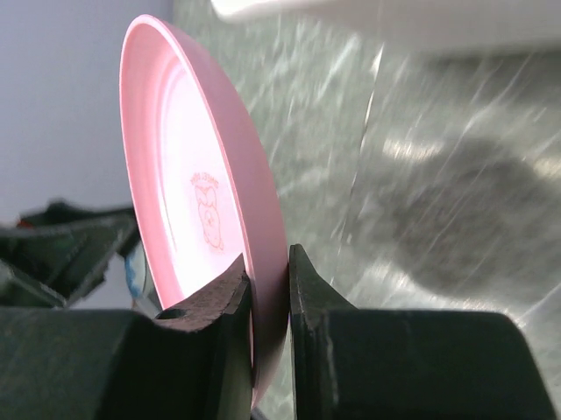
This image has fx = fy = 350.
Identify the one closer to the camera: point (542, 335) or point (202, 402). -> point (202, 402)
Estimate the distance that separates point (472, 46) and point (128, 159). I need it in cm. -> 26 centimeters
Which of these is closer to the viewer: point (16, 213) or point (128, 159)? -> point (128, 159)
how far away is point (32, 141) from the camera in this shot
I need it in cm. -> 59 centimeters
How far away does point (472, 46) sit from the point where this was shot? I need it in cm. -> 25 centimeters
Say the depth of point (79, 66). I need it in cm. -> 61 centimeters
